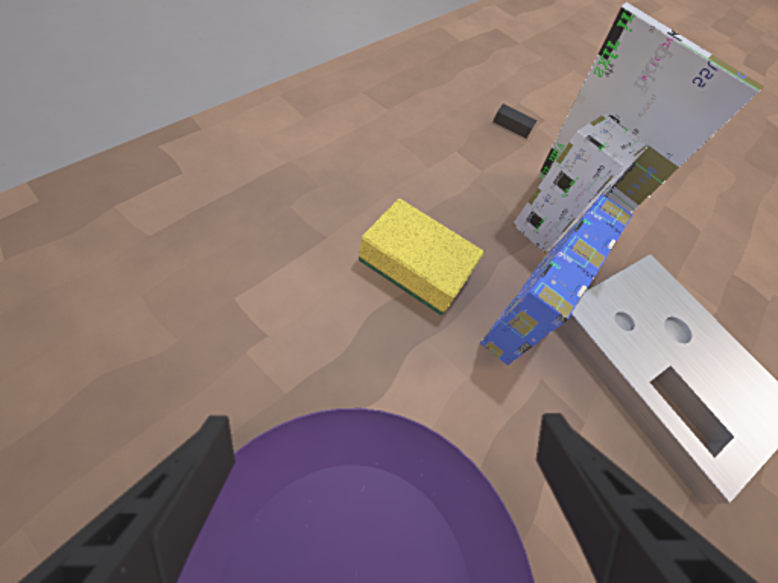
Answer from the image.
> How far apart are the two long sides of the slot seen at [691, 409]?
3 centimeters
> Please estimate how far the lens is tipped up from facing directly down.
31 deg
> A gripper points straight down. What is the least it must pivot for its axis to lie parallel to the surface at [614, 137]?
90 deg
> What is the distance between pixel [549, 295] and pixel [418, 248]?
12 centimeters
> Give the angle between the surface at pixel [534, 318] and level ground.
90 deg
